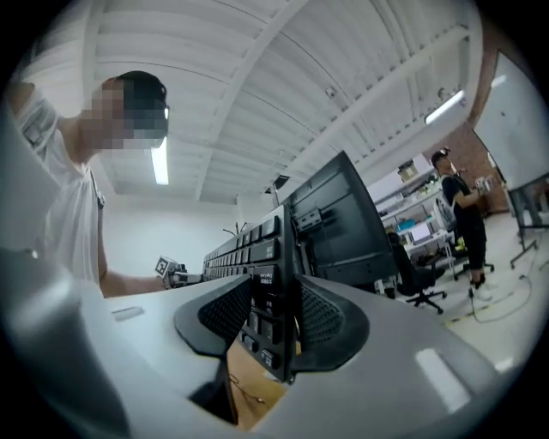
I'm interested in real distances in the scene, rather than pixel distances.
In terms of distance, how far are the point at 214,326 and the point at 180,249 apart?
2.438 m

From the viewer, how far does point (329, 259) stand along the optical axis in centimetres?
65.3

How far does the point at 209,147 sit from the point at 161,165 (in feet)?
2.210

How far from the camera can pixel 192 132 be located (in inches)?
51.49

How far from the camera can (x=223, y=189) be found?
261.1 centimetres

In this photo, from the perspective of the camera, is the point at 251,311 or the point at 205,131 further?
the point at 205,131

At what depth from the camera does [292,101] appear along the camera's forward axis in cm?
129.3

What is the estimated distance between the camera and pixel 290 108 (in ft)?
4.512

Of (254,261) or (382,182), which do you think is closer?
(254,261)

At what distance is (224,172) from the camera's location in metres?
2.171

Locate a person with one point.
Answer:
[459, 214]

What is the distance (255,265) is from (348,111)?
2.296 metres

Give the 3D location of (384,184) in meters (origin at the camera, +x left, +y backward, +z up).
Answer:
(-2.598, -2.483, 0.742)

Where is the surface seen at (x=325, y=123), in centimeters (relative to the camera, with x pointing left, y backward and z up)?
(-76.9, -165.9, 141.3)

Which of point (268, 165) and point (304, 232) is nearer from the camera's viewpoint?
point (304, 232)

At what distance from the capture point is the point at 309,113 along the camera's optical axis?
4.841 ft

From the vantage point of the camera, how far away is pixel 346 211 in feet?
1.969

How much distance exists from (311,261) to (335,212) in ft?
1.078

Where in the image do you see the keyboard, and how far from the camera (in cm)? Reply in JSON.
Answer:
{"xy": [257, 244], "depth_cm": 11.5}
